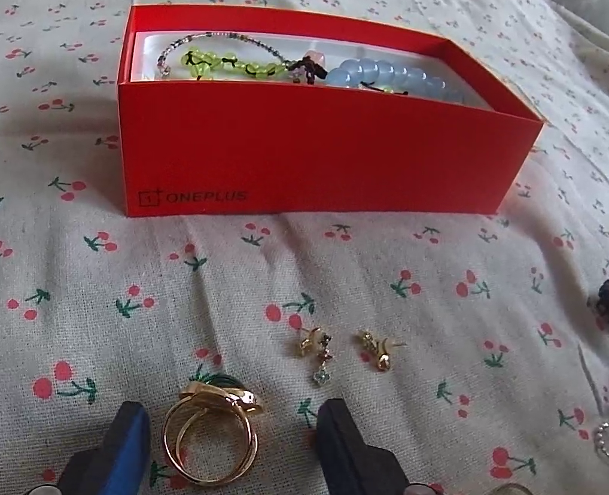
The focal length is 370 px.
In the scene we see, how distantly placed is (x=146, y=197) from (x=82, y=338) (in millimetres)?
60

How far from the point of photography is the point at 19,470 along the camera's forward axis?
0.088 metres

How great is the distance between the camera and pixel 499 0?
48.9cm

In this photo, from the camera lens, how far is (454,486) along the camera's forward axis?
0.113m

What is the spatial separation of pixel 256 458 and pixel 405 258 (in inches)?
3.91

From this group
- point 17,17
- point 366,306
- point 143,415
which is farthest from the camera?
point 17,17

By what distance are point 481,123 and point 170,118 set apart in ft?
0.401

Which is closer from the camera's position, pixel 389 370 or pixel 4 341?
pixel 4 341

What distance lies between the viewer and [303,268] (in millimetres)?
160

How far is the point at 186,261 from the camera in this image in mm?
148

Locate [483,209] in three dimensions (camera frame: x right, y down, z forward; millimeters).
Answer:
(91, -21, 211)

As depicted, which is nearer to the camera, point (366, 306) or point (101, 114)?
point (366, 306)

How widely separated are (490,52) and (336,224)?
14.06 inches

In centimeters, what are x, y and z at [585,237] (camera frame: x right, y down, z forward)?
(16.1, -1.0, 21.3)

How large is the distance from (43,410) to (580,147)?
14.90 inches

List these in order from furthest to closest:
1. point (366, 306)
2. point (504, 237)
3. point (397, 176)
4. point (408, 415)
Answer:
1. point (504, 237)
2. point (397, 176)
3. point (366, 306)
4. point (408, 415)

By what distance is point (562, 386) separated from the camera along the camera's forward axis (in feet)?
0.476

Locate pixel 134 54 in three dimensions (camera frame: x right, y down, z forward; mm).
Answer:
(-69, -84, 165)

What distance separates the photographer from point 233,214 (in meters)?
0.173

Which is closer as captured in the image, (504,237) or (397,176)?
(397,176)

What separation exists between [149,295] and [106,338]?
2.0 centimetres

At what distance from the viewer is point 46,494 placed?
0.206ft

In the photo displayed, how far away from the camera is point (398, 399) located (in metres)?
0.132
